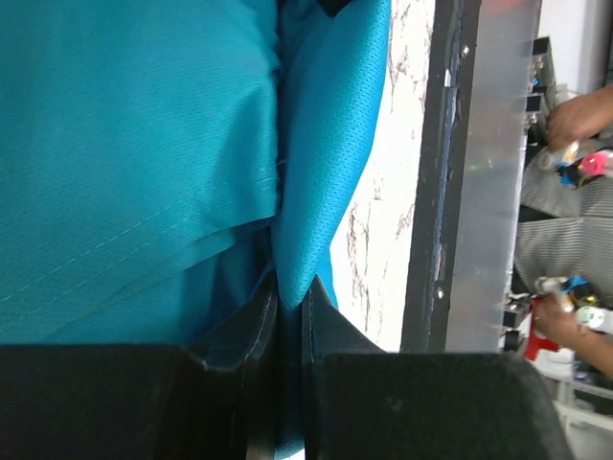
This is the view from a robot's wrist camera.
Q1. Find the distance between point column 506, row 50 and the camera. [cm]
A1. about 52.9 centimetres

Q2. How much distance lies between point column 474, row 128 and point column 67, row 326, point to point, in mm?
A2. about 443 millimetres

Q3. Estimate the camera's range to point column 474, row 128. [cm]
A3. about 43.0 centimetres

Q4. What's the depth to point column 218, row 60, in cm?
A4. about 11.6 centimetres

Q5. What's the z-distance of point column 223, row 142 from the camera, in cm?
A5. about 12.1 centimetres

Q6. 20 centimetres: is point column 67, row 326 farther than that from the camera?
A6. no

